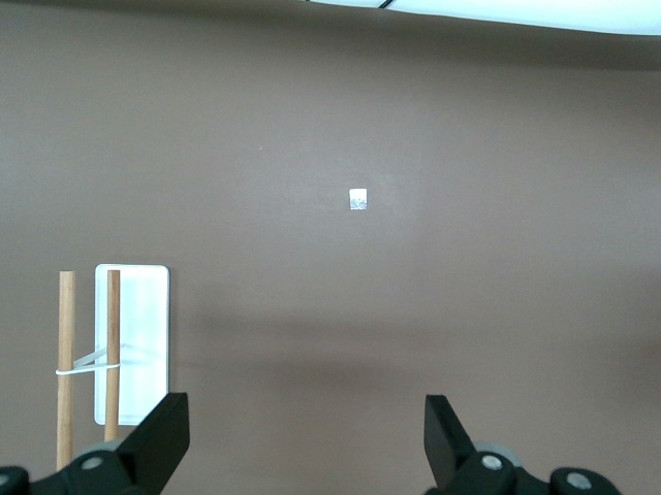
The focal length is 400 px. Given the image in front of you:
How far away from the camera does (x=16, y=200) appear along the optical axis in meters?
0.592

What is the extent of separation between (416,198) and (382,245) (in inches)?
3.44

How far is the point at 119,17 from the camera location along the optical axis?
0.584 metres

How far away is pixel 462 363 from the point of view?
0.608 meters

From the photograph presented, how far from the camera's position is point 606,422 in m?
0.614

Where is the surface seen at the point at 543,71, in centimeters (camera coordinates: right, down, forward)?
(31.5, -27.1, 59.6)

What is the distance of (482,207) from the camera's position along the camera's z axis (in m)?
0.601

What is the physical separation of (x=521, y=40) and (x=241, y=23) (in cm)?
41.7

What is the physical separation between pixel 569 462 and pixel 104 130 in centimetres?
86.9

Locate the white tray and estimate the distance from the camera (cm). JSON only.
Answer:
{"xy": [135, 352], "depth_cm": 59.8}

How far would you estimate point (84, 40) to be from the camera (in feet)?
1.918

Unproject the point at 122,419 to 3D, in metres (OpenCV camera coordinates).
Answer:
(-0.321, 0.254, 0.602)

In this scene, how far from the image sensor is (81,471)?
10.0 cm

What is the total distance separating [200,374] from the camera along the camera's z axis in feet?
1.982

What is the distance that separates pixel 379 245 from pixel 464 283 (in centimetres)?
14.0

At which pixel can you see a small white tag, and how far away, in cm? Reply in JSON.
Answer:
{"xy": [358, 201], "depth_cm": 59.8}
